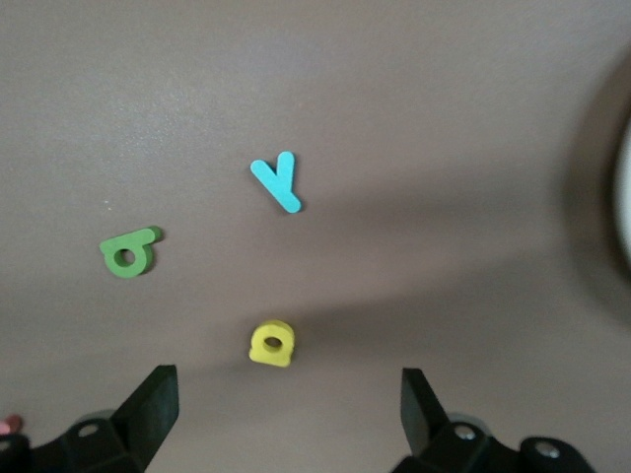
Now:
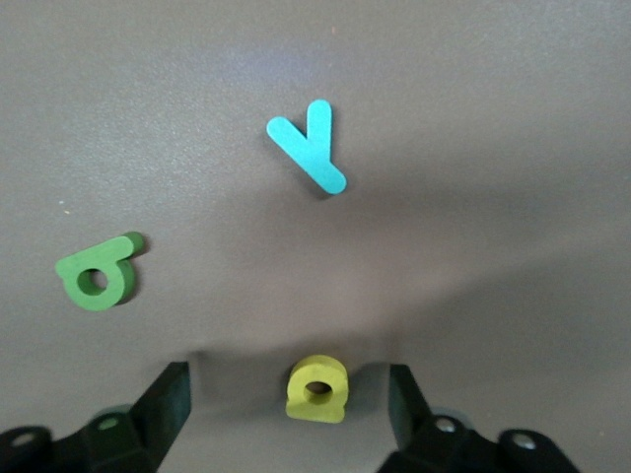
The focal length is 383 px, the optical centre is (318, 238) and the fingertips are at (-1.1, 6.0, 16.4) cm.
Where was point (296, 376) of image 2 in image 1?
[258, 333]
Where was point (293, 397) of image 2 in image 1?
[255, 347]
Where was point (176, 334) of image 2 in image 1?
[178, 298]
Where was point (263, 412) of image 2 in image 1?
[234, 356]
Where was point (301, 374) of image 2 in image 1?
[261, 331]
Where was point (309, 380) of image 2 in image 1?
[266, 336]
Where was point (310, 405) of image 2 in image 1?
[266, 353]
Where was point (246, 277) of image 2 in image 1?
[229, 262]
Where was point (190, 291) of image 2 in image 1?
[190, 269]
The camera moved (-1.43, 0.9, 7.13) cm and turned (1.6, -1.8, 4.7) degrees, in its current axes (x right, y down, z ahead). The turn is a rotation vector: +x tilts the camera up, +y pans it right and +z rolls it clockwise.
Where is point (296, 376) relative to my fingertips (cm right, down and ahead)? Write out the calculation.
Match in image 1: (258, 333)
Lens distortion: small
With the camera's turn undone = (258, 333) rotated by (-1.6, 1.8, -4.7) degrees = (278, 348)
Shift in y = 348 - 376 = -28 px
Pixels from centre = 348 - 238 = 110 px
Depth = (focal length · move down - pixels from centre · move ahead) / shift = (383 · 0.9 - 110 · 7.13) / (-28) = (344.7 - 784.3) / (-28) = -439.6 / (-28) = 15.7 cm
Right of the camera = (x - centre x) · depth / focal length = (296 - 318) · 15.7 / 383 = -0.9 cm
Down from the camera = (y - centre y) · depth / focal length = (376 - 238) · 15.7 / 383 = 5.7 cm
Offset = (right, down, depth) - fingertips = (-0.9, 5.7, 15.7) - (-1.1, 6.0, 16.4) = (0.2, -0.3, -0.7) cm
Between the fingers? yes
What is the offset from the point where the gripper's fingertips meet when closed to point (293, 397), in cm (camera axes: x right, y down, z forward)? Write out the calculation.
Match in image 1: (255, 347)
Lens distortion: small
With the camera's turn undone = (255, 347) rotated by (-1.6, 1.8, -4.7) degrees = (276, 362)
Shift in y = 362 - 397 = -35 px
Pixels from centre = 362 - 238 = 124 px
Depth = (focal length · move down - pixels from centre · move ahead) / shift = (383 · 0.9 - 124 · 7.13) / (-35) = (344.7 - 884.12) / (-35) = -539.42 / (-35) = 15.4 cm
Right of the camera = (x - centre x) · depth / focal length = (293 - 318) · 15.4 / 383 = -1.0 cm
Down from the camera = (y - centre y) · depth / focal length = (397 - 238) · 15.4 / 383 = 6.4 cm
Offset = (right, down, depth) - fingertips = (-1.0, 6.4, 15.4) - (-1.1, 6.0, 16.4) = (0.1, 0.4, -1.0) cm
Between the fingers? yes
